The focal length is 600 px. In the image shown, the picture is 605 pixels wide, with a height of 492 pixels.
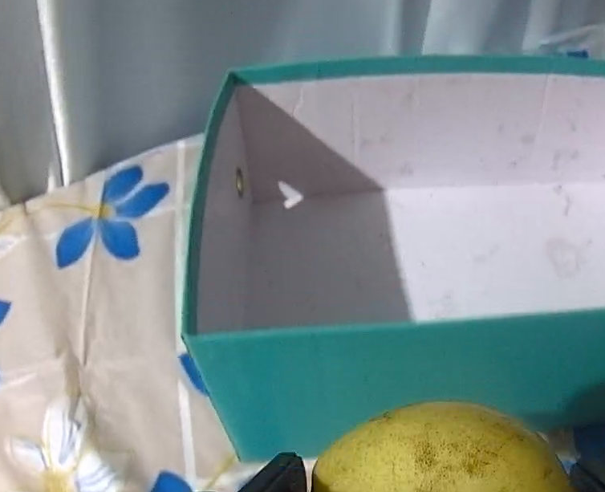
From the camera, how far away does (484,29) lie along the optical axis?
55.8 cm

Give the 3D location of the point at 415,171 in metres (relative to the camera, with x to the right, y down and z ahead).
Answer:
(0.079, -0.054, 0.424)

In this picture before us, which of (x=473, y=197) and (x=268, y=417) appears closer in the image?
(x=268, y=417)

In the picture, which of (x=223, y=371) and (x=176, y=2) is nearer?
(x=223, y=371)

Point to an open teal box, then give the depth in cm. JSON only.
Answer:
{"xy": [402, 380], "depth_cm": 24.3}

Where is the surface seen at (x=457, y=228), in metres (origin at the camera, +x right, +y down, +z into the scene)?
(0.106, -0.013, 0.402)

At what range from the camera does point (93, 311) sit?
38.5 centimetres

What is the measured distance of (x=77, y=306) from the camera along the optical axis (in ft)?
1.277

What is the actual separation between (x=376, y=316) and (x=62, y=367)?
199mm

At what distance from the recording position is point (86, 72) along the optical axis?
1.395 ft

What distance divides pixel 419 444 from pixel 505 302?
26.0 cm

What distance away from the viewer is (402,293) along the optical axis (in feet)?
1.200

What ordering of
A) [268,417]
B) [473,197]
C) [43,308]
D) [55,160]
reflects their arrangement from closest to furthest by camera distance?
[268,417]
[43,308]
[473,197]
[55,160]

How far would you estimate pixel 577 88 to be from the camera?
369mm

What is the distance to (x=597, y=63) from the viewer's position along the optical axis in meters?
0.355

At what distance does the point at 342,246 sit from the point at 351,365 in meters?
0.172

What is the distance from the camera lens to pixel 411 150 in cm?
41.1

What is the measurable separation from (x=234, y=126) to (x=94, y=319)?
153mm

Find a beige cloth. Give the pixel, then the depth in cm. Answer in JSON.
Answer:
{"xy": [33, 372], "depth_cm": 35.2}
